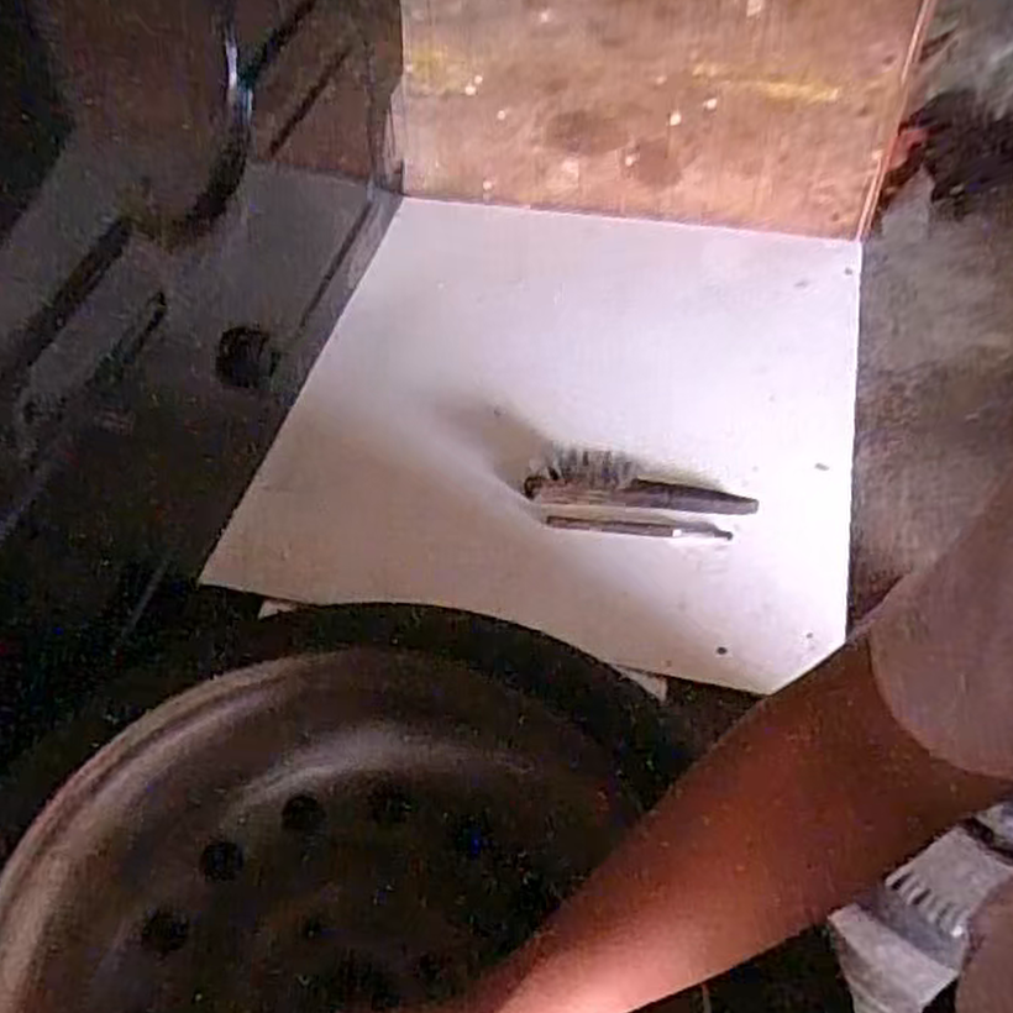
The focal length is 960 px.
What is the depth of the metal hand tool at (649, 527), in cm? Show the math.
Edges: (544, 523), (731, 533)
Real size across the line of sight ≈ 17.1 cm
Apparent size = √((731 - 544)² + (533 - 523)²) = 187 px
Distance = focal length · real size / apparent size = 960 · 17.1 / 187 = 87.8 cm
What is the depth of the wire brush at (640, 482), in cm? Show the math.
Edges: (520, 488), (760, 504)
Real size across the line of sight ≈ 22.3 cm
Apparent size = √((760 - 520)² + (504 - 488)²) = 241 px
Distance = focal length · real size / apparent size = 960 · 22.3 / 241 = 88.8 cm
